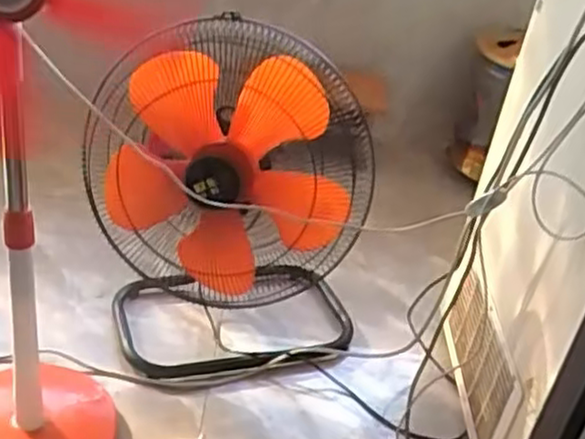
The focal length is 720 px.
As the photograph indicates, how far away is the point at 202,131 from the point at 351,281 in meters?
0.542

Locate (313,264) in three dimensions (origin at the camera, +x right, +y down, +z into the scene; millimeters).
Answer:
(35, 76, 1210)

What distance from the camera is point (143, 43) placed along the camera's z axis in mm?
1129

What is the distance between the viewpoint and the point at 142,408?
3.874 ft

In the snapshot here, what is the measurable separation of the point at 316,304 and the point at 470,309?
1.031 feet

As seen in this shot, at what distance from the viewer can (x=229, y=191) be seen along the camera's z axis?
1.088m

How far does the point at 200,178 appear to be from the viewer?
113.5 cm

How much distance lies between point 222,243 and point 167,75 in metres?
0.285

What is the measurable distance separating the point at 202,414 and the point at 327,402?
224 millimetres

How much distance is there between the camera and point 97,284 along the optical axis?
1396mm

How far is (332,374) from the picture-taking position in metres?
1.297

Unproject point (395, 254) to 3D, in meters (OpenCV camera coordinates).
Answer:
(0.227, 0.076, 1.619)

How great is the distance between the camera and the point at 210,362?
49.77 inches

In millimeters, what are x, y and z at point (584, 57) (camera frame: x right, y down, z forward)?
(338, -189, 862)

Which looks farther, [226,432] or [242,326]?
[242,326]

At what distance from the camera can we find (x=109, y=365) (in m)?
1.222

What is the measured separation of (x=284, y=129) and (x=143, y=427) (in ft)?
1.716

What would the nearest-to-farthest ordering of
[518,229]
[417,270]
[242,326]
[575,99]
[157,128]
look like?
[575,99]
[518,229]
[157,128]
[242,326]
[417,270]

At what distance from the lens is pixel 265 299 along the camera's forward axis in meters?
1.205

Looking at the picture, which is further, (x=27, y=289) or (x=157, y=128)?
(x=157, y=128)

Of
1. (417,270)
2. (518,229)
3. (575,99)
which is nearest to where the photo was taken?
(575,99)

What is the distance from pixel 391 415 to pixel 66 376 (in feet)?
1.875

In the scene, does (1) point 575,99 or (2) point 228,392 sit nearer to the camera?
(1) point 575,99
